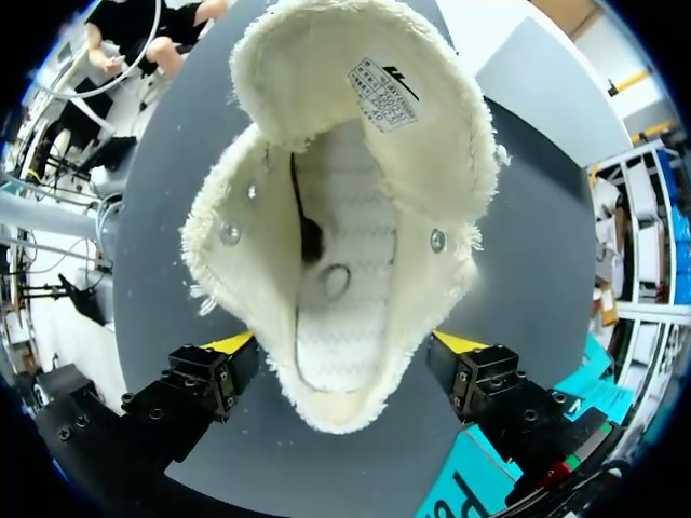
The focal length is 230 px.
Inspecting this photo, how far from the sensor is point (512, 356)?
0.212 ft

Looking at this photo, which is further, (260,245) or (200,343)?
(200,343)

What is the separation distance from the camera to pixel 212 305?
151 mm

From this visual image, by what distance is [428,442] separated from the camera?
0.165 m

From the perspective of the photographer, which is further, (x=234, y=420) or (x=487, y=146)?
(x=234, y=420)

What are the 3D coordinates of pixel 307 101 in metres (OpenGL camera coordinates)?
(-0.014, 0.055, -0.068)

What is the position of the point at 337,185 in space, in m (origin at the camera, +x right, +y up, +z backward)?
(-0.006, 0.052, -0.162)

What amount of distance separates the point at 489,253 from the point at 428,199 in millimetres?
146

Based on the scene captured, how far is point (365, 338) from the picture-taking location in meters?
0.153

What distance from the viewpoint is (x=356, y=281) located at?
0.510 ft

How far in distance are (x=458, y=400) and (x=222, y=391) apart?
93mm

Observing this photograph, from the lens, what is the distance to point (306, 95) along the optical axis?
0.209 ft

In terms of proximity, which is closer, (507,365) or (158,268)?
(507,365)

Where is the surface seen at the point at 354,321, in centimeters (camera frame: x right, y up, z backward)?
(0.6, -4.5, -15.4)

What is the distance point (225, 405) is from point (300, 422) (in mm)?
121

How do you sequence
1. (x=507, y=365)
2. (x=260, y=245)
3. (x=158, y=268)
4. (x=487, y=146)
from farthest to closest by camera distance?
(x=158, y=268), (x=260, y=245), (x=507, y=365), (x=487, y=146)

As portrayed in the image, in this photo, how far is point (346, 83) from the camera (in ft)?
0.209

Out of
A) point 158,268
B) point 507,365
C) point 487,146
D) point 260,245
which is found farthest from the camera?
point 158,268

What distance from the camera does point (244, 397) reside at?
150 millimetres

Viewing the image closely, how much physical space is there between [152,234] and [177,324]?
81 mm

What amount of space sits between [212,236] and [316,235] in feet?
0.305

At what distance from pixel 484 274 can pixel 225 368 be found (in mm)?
202

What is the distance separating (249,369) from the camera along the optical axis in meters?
0.097
